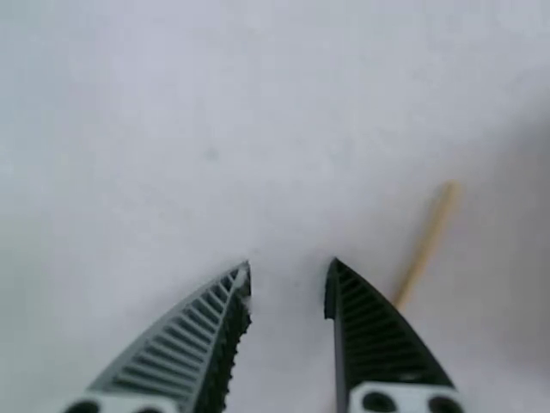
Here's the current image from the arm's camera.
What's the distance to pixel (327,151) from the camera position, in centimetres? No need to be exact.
13
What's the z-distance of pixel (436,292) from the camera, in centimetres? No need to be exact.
14
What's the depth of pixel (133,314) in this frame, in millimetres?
155
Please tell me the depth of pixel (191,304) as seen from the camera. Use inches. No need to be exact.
4
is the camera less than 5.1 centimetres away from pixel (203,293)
No.
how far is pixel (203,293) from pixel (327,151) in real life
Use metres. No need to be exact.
0.06
